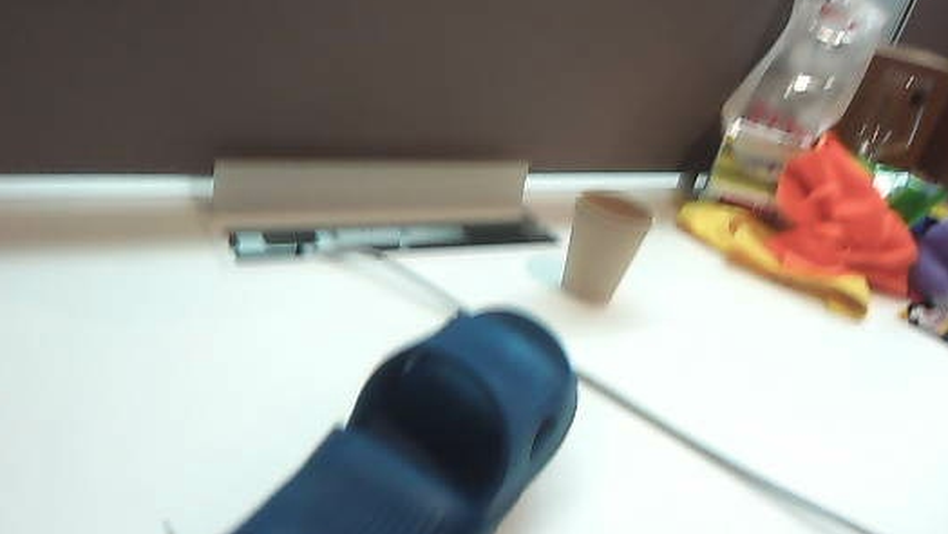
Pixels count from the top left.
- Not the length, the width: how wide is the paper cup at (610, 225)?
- Approx. 2.4 in
